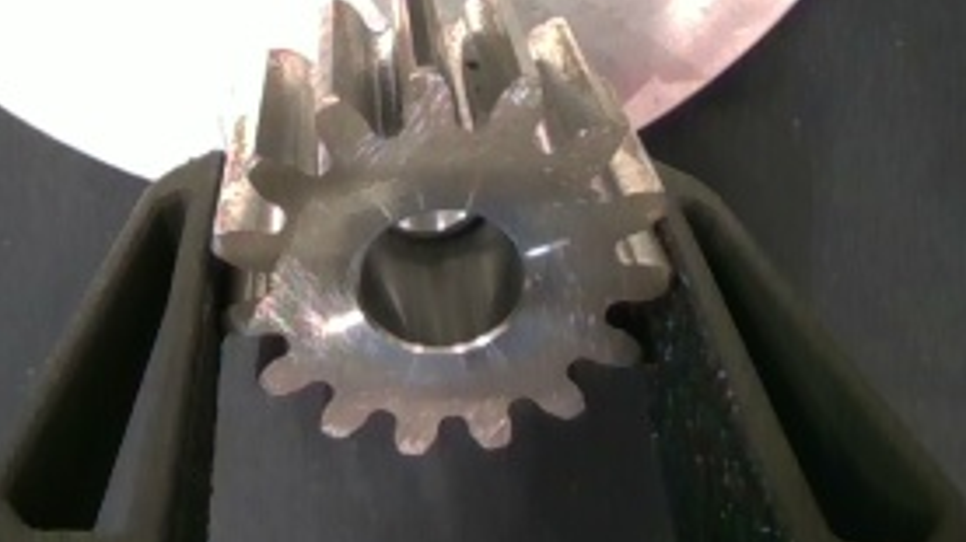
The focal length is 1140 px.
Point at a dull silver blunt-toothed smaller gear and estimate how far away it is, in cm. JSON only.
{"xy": [442, 190], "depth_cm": 10.3}
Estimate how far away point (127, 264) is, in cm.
10.1
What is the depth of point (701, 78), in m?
0.139
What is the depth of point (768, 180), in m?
0.153
